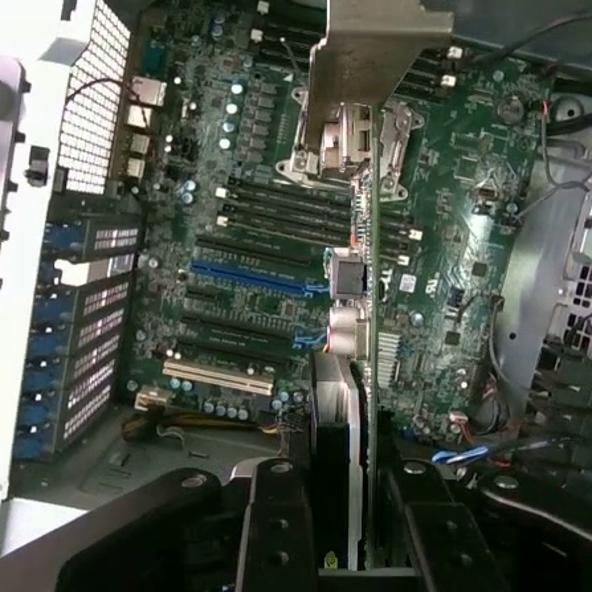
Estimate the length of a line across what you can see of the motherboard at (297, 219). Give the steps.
Physical span ~ 29.5 cm
Opposite edges: (133, 191), (509, 257)
Span in pixels = sqrt((509 - 133)**2 + (257 - 191)**2) = 382 px
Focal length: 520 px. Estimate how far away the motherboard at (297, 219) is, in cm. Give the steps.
Depth = focal length * physical span / span in pixels = 520 * 29.5 / 382 = 40.2 cm
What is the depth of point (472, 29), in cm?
36.8
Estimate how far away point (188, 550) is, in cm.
9.8
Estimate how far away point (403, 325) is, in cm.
41.3
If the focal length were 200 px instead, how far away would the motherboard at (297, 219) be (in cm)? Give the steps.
Depth = focal length * physical span / span in pixels = 200 * 29.5 / 382 = 15.4 cm
